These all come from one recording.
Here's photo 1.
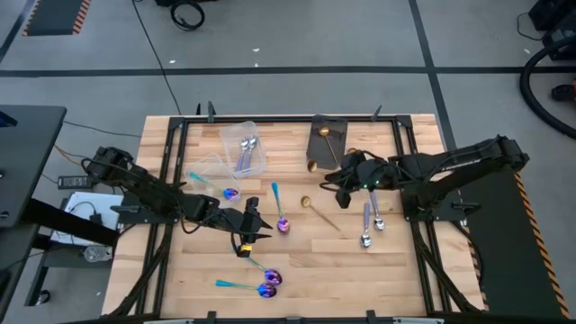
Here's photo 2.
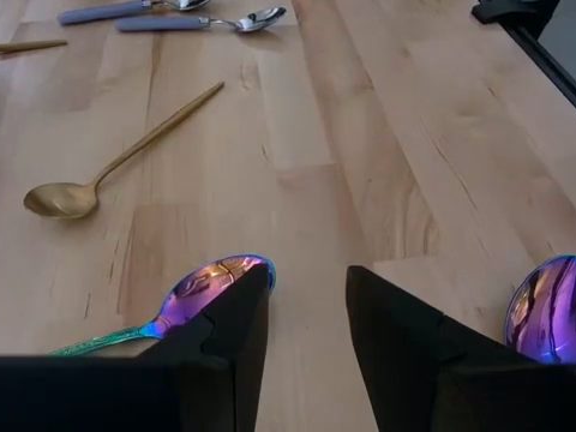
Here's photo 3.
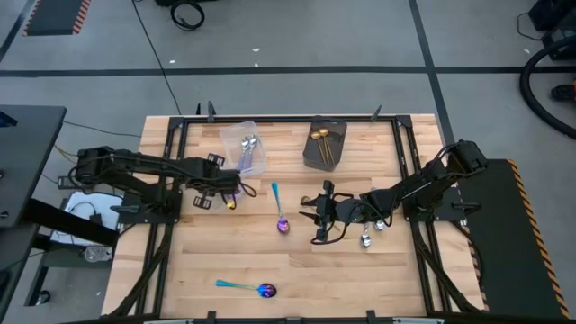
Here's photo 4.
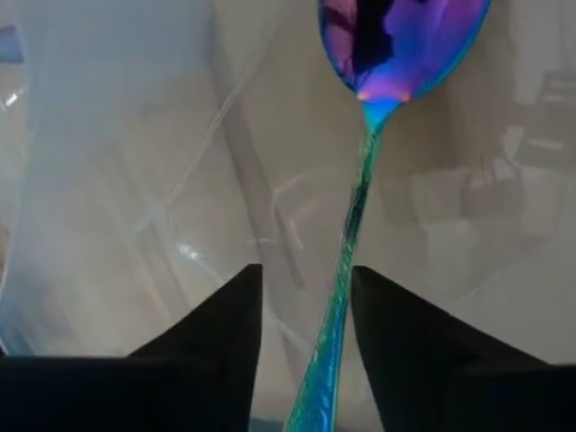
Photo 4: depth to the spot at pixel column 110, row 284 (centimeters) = 21.5
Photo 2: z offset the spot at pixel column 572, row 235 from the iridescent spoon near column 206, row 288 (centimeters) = 5.0
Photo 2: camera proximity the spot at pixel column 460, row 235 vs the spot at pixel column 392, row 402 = spot at pixel column 392, row 402
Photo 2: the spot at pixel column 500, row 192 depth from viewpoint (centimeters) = 25.4
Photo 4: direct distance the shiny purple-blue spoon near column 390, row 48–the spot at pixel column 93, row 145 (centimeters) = 13.5
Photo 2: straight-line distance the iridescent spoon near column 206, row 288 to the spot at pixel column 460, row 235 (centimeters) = 15.1
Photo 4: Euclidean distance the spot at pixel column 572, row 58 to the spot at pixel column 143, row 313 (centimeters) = 21.8
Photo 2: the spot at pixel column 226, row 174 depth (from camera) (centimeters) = 26.1
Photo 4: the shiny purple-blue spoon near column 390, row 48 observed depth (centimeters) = 9.5
